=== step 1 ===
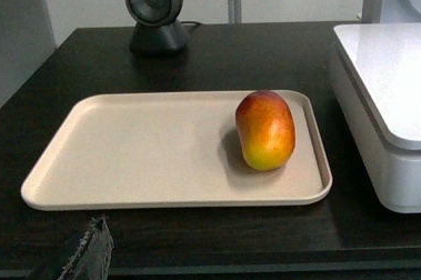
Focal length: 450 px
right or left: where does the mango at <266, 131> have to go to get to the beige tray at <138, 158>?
left
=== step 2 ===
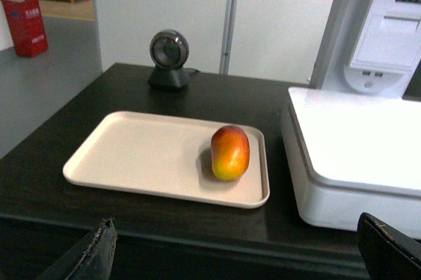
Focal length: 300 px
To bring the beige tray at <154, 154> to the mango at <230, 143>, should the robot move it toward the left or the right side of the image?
right
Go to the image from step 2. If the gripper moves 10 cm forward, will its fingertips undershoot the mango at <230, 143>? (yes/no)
yes
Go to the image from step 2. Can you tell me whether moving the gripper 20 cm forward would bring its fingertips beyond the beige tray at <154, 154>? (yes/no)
no
